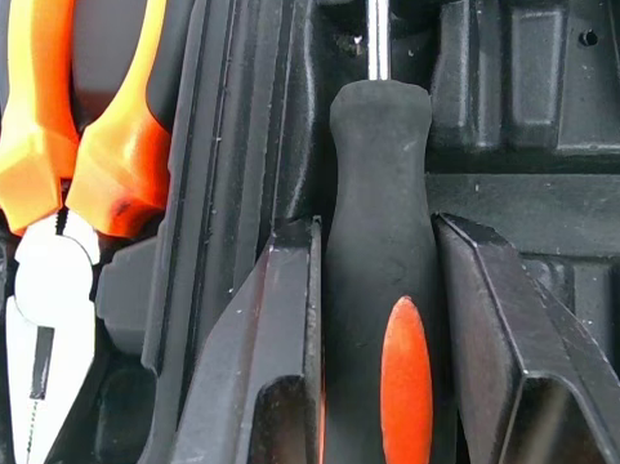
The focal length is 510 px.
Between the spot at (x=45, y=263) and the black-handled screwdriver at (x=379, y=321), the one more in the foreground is the black-handled screwdriver at (x=379, y=321).
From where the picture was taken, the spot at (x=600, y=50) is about 9.6 cm away.
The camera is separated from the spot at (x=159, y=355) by 9.5 cm.
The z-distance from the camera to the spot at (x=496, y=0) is 9.8 cm.
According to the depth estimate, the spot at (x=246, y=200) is 9.5 cm from the camera.
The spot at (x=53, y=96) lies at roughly 11.6 cm from the camera.
